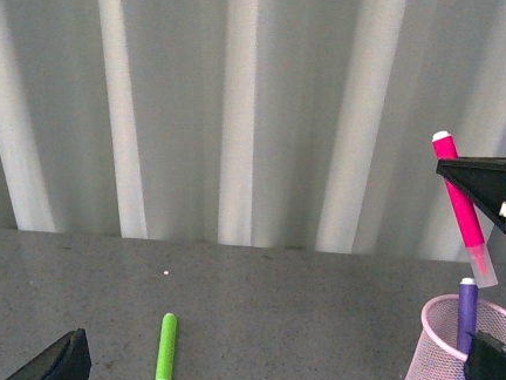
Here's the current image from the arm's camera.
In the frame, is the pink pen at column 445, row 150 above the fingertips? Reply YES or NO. YES.
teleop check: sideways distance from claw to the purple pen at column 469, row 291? Right 20.0 centimeters.
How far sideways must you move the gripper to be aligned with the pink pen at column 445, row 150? Right 15.1 centimeters.
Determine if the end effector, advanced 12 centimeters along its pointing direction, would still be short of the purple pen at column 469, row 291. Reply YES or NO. YES.
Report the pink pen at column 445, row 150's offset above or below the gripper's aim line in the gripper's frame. Down 3.8 centimeters.
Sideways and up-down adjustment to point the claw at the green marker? Left 7.2 centimeters, then down 25.4 centimeters.
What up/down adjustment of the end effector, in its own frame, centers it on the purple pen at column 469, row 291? Down 16.4 centimeters.
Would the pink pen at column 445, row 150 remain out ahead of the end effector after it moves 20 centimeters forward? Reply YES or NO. YES.
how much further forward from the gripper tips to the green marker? 25.8 centimeters.
